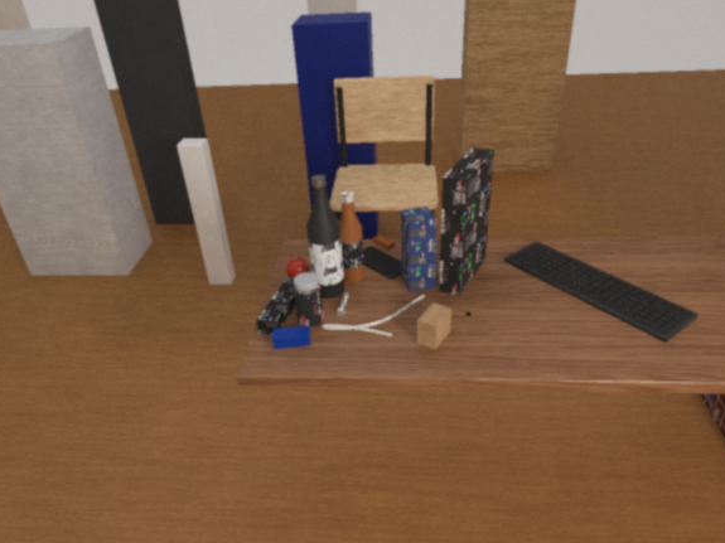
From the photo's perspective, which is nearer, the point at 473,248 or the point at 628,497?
the point at 473,248

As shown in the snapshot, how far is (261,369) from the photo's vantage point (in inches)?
47.26

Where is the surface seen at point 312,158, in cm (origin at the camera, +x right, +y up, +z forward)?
(-24.0, 54.0, 275.4)

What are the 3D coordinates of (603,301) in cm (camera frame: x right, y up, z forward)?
(54.7, -6.9, 131.3)

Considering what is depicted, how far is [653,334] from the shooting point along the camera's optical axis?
1224 mm

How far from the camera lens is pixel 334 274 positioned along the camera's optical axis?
1372 millimetres

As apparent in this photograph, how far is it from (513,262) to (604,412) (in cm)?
80.7

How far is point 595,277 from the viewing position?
139.6 cm

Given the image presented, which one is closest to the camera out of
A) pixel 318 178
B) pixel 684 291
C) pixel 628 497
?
pixel 318 178

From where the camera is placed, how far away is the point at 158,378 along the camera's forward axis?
218.8 centimetres

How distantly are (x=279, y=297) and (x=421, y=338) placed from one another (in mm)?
353

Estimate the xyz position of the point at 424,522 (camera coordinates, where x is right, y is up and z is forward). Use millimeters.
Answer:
(176, -714, 1632)

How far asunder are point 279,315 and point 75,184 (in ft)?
5.724

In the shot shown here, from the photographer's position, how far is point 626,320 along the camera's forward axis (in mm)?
1267

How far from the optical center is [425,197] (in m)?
2.346

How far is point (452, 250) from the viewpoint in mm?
1329

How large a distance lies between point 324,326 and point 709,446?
52.94 inches

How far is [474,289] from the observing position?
140.8 centimetres

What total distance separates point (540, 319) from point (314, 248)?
0.536m

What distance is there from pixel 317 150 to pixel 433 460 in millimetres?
1550

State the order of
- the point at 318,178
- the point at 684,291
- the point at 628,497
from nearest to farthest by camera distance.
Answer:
the point at 318,178 < the point at 684,291 < the point at 628,497

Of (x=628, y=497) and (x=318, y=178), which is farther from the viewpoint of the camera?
(x=628, y=497)

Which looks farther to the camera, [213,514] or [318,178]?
[213,514]
